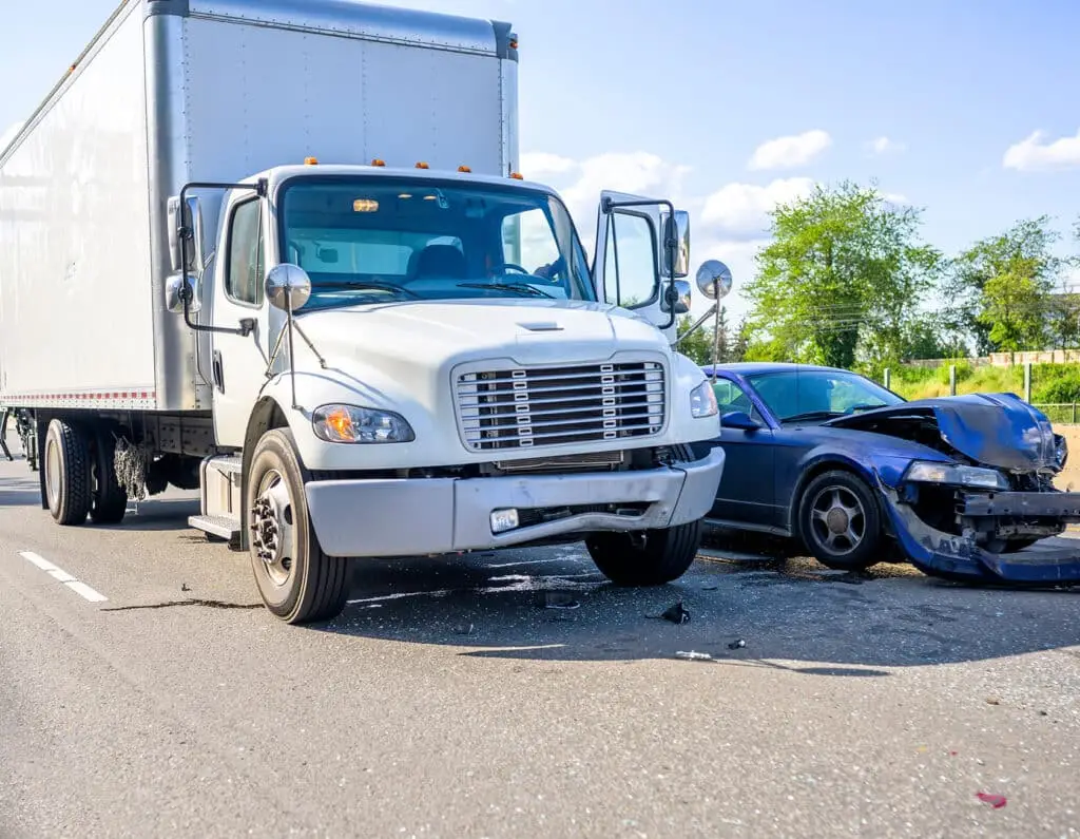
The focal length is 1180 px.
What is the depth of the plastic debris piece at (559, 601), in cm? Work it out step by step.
Endpoints: (543, 601), (580, 603)
Physical size ≈ 21.6 cm
Apparent size = √((580 - 543)² + (603 - 601)²) = 37 px
Depth = focal length · physical size / apparent size = 1180 · 21.6 / 37 = 688.9 cm
